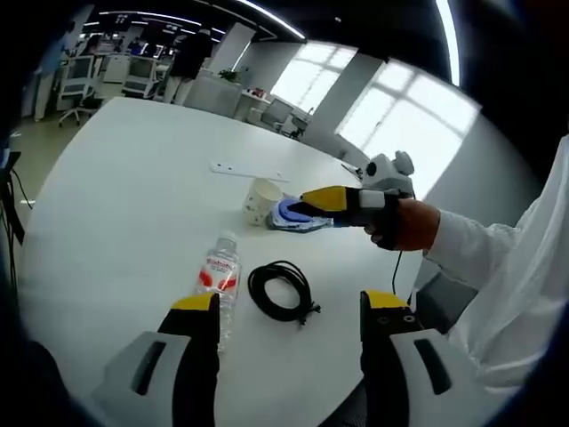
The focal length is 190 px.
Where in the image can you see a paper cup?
[261, 201]

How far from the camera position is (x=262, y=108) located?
3128 mm

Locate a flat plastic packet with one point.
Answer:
[298,216]

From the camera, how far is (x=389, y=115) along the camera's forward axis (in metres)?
2.203

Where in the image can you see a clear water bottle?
(220, 276)

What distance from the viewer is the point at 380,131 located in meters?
2.339

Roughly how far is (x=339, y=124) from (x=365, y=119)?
1.527ft

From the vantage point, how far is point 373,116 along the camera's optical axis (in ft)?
7.826

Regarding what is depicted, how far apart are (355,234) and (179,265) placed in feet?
1.841

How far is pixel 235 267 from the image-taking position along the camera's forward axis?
22.6cm

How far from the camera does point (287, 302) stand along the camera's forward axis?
28.4 centimetres

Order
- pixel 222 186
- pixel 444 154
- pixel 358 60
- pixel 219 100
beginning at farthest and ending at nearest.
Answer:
pixel 358 60
pixel 444 154
pixel 219 100
pixel 222 186

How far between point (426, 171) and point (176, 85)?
3464 millimetres

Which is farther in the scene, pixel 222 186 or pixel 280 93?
pixel 280 93

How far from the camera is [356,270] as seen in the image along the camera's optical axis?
463 millimetres

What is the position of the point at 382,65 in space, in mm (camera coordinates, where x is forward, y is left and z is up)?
(2109, -1539, 2431)

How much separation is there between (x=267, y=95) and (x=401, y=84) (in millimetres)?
3257

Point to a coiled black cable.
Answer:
[280, 291]

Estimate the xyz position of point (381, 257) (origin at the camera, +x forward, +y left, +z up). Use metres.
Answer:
(0.615, -0.336, -0.167)

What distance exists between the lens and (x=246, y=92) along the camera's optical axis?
2945 mm

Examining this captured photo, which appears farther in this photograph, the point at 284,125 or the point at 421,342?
the point at 284,125

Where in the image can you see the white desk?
[116, 196]
